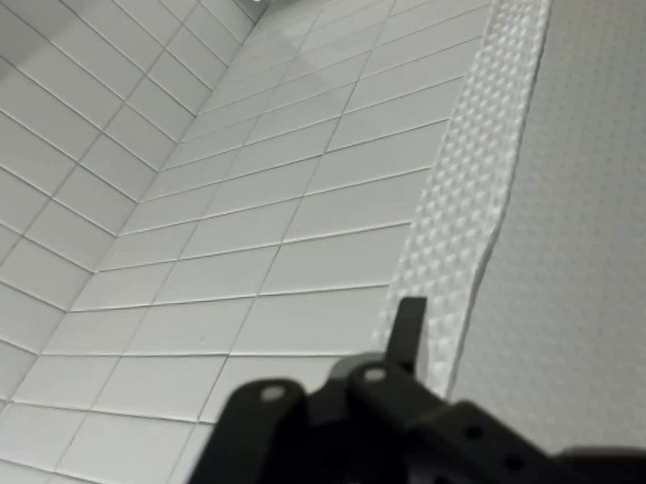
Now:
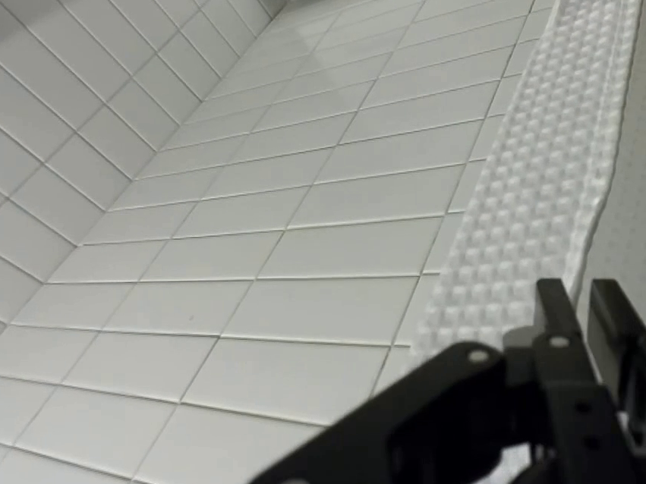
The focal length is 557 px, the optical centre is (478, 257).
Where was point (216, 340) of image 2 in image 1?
[226, 358]
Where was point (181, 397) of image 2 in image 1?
[199, 417]
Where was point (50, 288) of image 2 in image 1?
[73, 317]
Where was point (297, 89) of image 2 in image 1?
[284, 96]
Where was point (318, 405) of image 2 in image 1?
hidden
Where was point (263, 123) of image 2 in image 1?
[253, 135]
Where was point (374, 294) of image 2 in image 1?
[366, 304]
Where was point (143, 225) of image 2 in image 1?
[152, 248]
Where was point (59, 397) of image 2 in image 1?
[91, 422]
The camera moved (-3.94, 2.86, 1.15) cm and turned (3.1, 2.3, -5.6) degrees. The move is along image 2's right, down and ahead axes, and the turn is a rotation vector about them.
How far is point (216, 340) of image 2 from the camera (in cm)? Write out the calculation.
Match in image 1: (226, 358)
Lens distortion: small
With the camera's turn undone = (226, 358) rotated by (-3.1, -2.3, 5.6) degrees = (185, 365)
Shift in x = 185 - 216 = -31 px
Pixels from centre = 185 - 478 = -293 px
Depth = (focal length * move right - pixels from centre * move ahead) / shift = (557 * (-3.94) - (-293) * 1.15) / (-31) = (-2194.58 - (-336.95)) / (-31) = -1857.63 / (-31) = 59.9 cm
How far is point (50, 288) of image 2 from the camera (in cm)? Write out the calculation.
Match in image 1: (73, 317)
Lens distortion: small
With the camera's turn undone = (73, 317) rotated by (-3.1, -2.3, 5.6) degrees = (30, 307)
Shift in x = 30 - 50 = -20 px
Pixels from centre = 30 - 478 = -448 px
Depth = (focal length * move right - pixels from centre * move ahead) / shift = (557 * (-3.94) - (-448) * 1.15) / (-20) = (-2194.58 - (-515.2)) / (-20) = -1679.38 / (-20) = 84.0 cm
